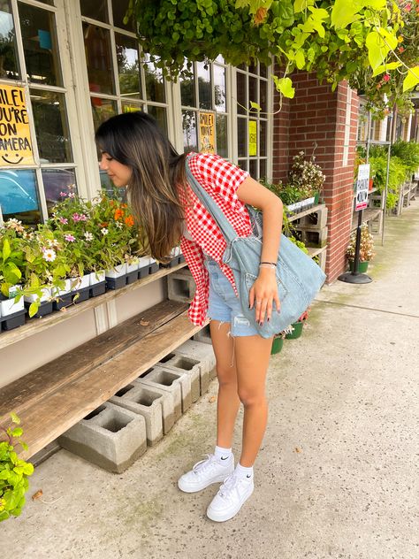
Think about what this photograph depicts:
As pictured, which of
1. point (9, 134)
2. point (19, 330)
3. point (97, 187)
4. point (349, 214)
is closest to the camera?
point (19, 330)

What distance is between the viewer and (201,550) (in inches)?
63.7

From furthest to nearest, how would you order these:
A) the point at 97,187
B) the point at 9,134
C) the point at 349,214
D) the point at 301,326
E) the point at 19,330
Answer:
1. the point at 349,214
2. the point at 301,326
3. the point at 97,187
4. the point at 9,134
5. the point at 19,330

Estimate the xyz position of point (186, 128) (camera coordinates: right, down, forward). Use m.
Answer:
(-0.18, -1.16, 3.16)

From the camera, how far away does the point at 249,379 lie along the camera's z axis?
1.58m

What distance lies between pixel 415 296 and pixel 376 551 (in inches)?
127

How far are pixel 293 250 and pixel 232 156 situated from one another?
2.46 m

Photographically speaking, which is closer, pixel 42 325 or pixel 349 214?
pixel 42 325

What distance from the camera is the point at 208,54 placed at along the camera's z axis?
81.5 inches

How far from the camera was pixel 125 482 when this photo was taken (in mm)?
1961

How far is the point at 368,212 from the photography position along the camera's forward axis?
6.56 metres

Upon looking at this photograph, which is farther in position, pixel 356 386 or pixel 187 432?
pixel 356 386

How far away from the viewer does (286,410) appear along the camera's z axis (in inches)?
97.7

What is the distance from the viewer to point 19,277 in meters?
1.64

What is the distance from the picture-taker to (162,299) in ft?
10.1

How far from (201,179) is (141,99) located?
5.41 ft

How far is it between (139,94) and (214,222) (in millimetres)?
1681

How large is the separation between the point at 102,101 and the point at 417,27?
2.27 metres

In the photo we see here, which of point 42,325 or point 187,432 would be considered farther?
point 187,432

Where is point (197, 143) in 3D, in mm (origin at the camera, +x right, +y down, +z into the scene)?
(-96, -1088, 3279)

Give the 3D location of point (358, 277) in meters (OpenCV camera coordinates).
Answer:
(1.77, -0.03, 4.86)

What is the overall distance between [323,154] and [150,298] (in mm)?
2523

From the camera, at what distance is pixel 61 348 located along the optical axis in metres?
2.35
